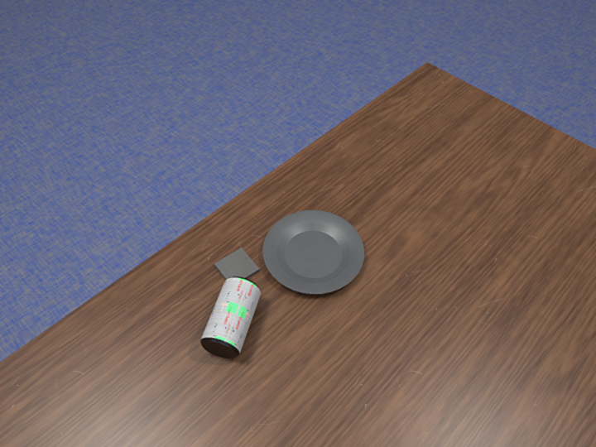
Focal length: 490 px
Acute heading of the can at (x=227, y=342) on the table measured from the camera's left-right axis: 75 degrees
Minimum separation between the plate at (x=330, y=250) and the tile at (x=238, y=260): 16 millimetres
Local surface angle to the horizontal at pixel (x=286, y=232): 20 degrees
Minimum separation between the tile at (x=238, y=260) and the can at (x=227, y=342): 12 millimetres
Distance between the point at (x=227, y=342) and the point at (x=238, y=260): 196 millimetres
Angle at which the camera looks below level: 52 degrees
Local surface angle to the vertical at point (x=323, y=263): 90 degrees
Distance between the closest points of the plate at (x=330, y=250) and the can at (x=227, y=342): 42 millimetres
